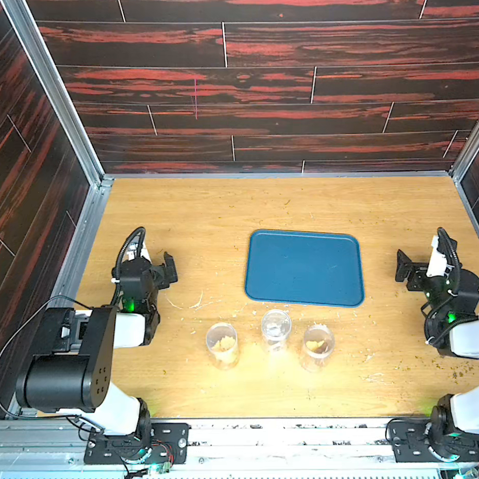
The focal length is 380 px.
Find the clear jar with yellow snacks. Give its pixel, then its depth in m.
(221, 337), 0.817 m
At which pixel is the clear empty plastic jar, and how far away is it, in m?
(276, 323), 0.866 m
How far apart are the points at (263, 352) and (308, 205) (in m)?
0.468
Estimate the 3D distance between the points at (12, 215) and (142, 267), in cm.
35.4
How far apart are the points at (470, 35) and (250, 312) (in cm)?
84.5
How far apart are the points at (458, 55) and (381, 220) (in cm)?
46.9
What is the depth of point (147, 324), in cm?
70.9
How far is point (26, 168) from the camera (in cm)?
89.6
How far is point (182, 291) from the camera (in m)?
0.975
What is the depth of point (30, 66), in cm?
92.6
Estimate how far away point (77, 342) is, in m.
0.521
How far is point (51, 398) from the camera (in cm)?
44.7
